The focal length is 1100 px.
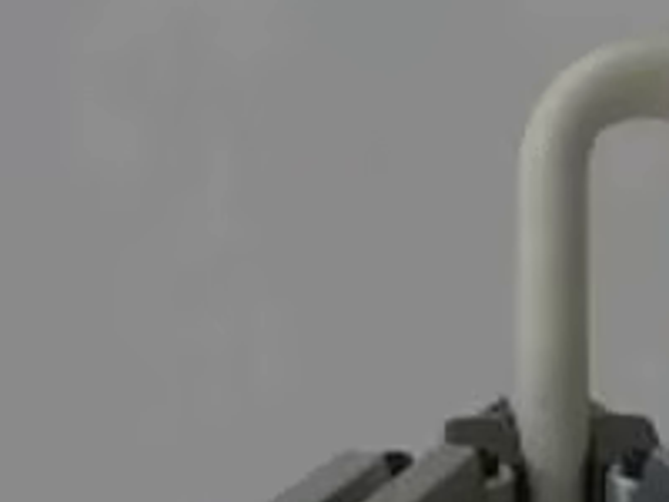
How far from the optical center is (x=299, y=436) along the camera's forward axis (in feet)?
1.742

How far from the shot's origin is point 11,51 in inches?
21.26

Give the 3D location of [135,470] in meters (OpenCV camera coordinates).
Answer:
(-0.089, 0.100, 0.538)

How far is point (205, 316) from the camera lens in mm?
533

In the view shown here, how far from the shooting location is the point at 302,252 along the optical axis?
528 mm

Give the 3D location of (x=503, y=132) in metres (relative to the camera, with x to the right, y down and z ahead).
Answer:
(0.081, -0.057, 0.518)

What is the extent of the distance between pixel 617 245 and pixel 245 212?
177 mm

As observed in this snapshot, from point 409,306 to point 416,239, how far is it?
32 mm

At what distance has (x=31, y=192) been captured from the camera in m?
0.540

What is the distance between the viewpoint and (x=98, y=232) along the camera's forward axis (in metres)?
0.537

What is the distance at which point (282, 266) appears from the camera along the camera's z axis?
20.84 inches

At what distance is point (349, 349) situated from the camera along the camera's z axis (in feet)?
1.731

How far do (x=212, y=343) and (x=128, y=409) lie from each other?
0.049 m

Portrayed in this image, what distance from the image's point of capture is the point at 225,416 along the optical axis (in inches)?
21.00

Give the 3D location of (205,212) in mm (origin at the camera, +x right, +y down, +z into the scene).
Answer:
(-58, -19, 532)

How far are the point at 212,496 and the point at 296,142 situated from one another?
0.169 metres

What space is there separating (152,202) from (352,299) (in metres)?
0.104

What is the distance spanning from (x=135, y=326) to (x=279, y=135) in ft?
0.363
